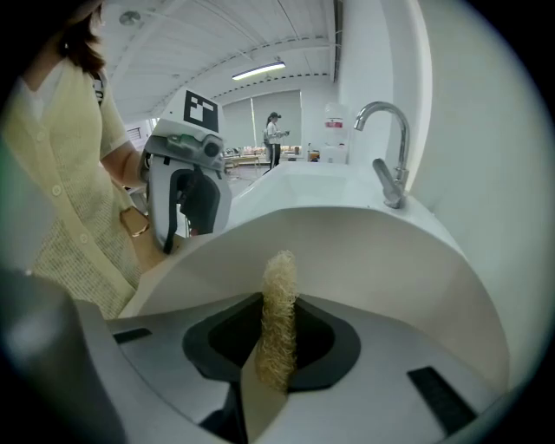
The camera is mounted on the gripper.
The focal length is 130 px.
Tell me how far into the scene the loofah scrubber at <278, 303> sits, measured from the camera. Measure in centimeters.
Estimated at 9.2 cm.
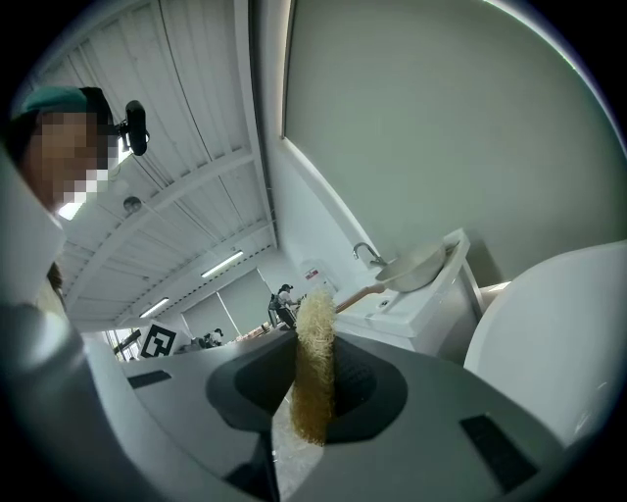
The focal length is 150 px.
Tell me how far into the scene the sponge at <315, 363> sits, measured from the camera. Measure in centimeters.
Estimated at 8.6 cm.
